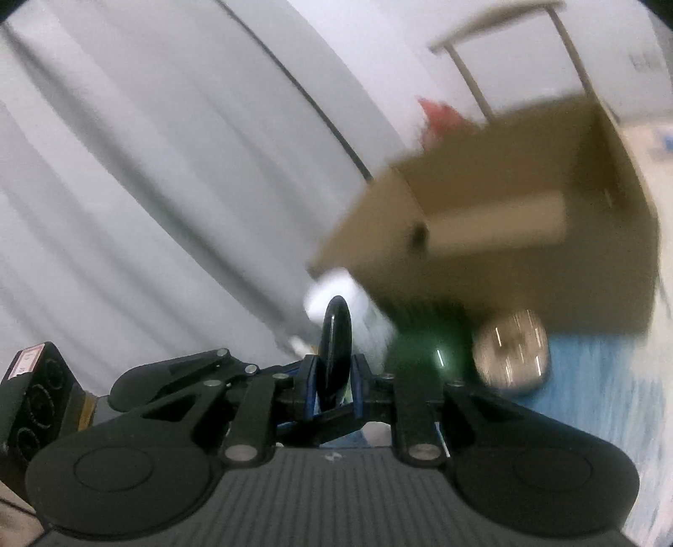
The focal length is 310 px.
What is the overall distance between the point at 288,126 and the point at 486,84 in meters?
1.087

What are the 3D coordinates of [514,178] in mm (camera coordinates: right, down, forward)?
(233, -139, 343)

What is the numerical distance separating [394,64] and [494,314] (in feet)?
4.956

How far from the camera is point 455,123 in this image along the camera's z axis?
1.120 meters

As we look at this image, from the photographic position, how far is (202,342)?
1.114 meters

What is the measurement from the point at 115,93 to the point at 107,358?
993 mm

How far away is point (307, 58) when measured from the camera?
1123 mm

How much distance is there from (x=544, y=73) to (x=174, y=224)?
1839mm

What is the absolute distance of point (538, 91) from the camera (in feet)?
3.751

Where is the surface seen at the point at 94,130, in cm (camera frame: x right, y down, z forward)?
(-85.2, -55.8, 77.8)

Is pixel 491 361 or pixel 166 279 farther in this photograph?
pixel 166 279

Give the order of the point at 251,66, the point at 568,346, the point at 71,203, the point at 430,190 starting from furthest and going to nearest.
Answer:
1. the point at 251,66
2. the point at 71,203
3. the point at 430,190
4. the point at 568,346

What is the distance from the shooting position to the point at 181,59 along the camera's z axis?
0.959m

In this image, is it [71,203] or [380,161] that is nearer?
[71,203]

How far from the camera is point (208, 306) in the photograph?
1.102 meters

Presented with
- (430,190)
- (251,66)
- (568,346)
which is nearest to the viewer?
(568,346)

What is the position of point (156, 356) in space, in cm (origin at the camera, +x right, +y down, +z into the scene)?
(-67.1, 26.3, 104.6)

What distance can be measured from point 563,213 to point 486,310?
194mm

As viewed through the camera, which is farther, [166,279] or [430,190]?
[166,279]

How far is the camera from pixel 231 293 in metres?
1.164

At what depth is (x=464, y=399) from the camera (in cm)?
7.6

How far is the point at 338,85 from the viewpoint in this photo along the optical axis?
1180mm

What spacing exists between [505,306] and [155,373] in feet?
0.830
